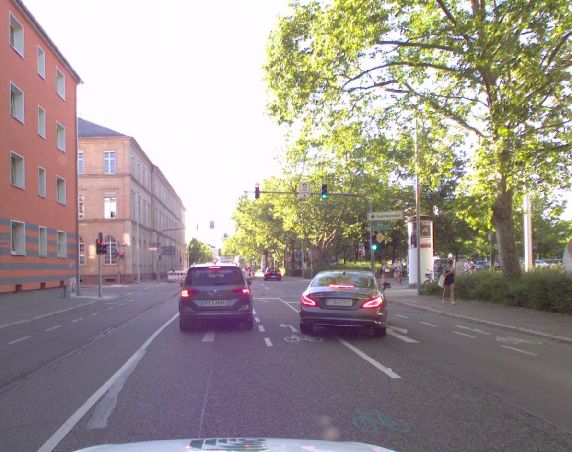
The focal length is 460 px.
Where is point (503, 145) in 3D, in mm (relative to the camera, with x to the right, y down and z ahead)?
(6101, -2227, 14781)

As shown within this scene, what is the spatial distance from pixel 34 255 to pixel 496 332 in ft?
57.9

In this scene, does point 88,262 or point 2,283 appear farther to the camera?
point 88,262

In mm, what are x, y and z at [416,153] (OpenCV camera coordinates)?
(5123, -2878, 20350)

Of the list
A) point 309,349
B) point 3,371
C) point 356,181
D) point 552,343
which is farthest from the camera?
point 356,181

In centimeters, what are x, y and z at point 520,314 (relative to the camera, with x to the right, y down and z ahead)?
(634, 248, 1382)

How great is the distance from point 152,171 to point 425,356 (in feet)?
167

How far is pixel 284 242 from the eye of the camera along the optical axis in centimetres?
6996

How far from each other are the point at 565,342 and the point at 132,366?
8501mm

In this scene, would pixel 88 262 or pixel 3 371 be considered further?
pixel 88 262

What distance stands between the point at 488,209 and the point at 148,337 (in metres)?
12.5

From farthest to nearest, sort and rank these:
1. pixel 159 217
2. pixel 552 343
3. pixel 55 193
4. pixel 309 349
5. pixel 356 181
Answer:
pixel 159 217 > pixel 356 181 > pixel 55 193 > pixel 552 343 > pixel 309 349

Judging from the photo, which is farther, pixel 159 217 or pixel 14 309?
pixel 159 217

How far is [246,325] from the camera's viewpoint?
10961mm

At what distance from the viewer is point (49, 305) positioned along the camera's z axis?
17780mm

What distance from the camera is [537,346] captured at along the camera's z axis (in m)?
9.52

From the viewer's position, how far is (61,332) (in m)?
10.7

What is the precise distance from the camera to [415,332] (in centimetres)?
1094

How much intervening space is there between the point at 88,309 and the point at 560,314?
15525mm

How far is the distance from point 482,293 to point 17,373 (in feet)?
50.0

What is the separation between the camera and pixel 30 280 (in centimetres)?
1848

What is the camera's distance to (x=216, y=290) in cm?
1044

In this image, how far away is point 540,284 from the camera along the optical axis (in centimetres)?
1409
